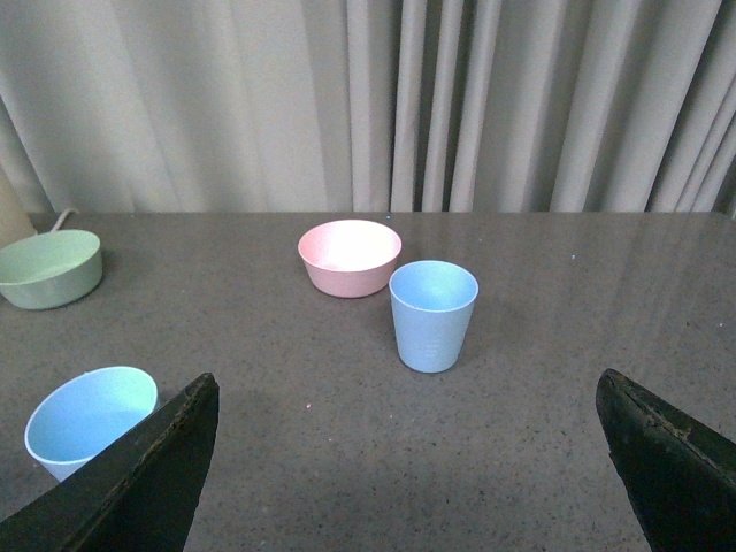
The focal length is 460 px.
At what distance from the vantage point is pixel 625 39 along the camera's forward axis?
1.811 feet

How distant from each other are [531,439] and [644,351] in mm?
174

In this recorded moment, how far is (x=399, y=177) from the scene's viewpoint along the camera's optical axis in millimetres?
677

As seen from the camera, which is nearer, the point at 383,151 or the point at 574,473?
the point at 574,473

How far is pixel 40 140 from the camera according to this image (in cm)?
67.4

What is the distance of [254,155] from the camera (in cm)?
68.0

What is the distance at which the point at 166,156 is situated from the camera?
2.218 feet

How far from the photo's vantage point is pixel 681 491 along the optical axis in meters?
0.076

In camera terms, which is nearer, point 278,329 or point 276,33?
point 278,329

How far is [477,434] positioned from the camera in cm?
36.4

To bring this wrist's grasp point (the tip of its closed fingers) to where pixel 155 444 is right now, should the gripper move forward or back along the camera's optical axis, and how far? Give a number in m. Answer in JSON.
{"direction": "back", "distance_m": 0.025}

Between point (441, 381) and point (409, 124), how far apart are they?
0.370m

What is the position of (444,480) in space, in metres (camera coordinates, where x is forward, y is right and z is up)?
(0.331, 0.055, -0.144)

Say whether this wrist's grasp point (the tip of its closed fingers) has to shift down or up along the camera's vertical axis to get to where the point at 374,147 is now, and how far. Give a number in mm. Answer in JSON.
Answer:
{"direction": "up", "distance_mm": 212}

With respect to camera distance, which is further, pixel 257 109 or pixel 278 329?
pixel 257 109

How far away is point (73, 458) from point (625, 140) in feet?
2.412

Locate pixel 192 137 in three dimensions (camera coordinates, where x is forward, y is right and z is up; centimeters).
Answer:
(66.5, -25.6, 21.0)

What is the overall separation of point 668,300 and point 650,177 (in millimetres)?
237

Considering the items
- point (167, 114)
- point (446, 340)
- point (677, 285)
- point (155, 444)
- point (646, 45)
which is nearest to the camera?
point (155, 444)

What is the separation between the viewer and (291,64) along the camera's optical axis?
591 mm

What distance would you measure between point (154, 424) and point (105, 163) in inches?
29.33

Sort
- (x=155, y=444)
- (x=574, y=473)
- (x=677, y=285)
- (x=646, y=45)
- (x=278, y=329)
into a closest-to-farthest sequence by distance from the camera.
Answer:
(x=155, y=444)
(x=574, y=473)
(x=278, y=329)
(x=677, y=285)
(x=646, y=45)

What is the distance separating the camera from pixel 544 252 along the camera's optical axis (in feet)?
1.997

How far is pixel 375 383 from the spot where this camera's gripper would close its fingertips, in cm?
32.0

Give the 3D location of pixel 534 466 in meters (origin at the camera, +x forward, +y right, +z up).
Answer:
(0.339, 0.124, -0.138)

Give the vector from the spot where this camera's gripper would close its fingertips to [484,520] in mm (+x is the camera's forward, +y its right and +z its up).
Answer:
(206, 70, -138)

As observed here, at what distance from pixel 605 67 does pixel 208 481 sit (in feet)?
2.099
